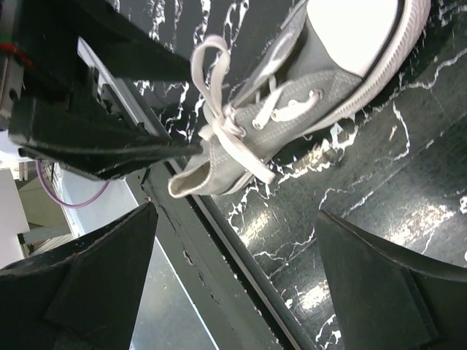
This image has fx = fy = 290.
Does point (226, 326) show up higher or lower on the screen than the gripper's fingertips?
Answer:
lower
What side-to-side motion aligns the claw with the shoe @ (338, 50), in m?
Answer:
0.067 m right
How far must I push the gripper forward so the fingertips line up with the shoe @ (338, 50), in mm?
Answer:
96 mm
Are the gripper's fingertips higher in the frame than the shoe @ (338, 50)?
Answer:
no
